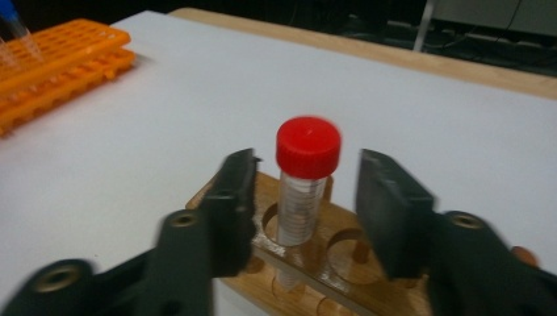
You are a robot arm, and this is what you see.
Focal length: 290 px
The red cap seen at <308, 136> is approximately 2 centimetres in width.
